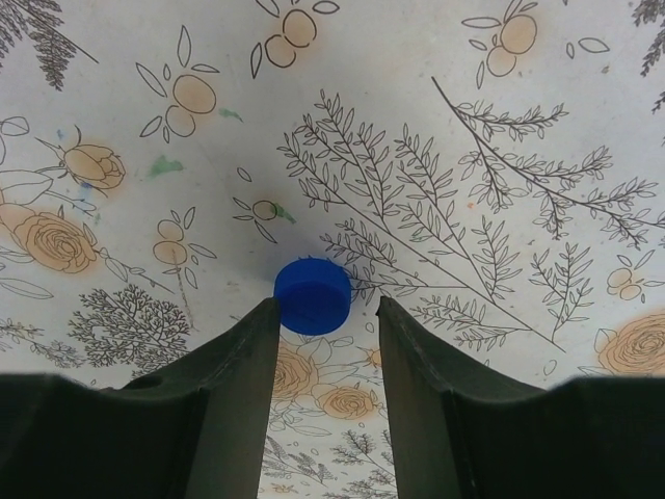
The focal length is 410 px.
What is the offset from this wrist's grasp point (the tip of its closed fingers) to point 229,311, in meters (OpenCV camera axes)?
(-0.042, 0.005, 0.022)

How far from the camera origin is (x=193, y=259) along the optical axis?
0.512 feet

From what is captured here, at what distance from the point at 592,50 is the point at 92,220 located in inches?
6.70

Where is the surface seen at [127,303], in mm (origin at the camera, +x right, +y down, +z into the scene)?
(-85, 20, 169)

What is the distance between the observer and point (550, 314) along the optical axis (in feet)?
0.561

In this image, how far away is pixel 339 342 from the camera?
181mm

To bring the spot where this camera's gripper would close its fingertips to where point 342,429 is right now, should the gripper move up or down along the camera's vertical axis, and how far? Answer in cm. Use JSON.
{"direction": "down", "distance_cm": 7.5}

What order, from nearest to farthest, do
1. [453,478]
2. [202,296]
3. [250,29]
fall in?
1. [453,478]
2. [250,29]
3. [202,296]

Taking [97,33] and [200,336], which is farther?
[200,336]

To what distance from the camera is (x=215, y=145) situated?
0.131 m

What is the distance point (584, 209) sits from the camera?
143mm

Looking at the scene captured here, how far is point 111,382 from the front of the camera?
0.650 feet

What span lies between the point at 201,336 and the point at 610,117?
17.3 cm

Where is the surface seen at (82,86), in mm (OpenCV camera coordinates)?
(-75, -50, 121)

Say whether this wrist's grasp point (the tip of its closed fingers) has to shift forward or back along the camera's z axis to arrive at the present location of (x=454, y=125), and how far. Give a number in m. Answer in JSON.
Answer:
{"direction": "back", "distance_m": 0.023}

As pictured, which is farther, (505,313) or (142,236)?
(505,313)

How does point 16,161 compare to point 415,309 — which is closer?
point 16,161

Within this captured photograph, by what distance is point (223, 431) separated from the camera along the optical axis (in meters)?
0.073

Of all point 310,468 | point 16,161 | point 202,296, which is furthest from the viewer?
point 310,468

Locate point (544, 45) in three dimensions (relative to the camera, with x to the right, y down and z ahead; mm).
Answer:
(60, -59, 114)

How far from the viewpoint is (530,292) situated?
6.48 inches

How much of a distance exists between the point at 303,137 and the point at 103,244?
0.087m

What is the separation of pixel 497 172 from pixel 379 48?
0.182ft

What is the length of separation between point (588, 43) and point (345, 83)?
2.72 inches

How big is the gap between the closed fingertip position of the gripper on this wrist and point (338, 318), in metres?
0.009

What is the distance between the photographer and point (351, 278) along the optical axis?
161 mm

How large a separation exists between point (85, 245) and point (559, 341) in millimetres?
201
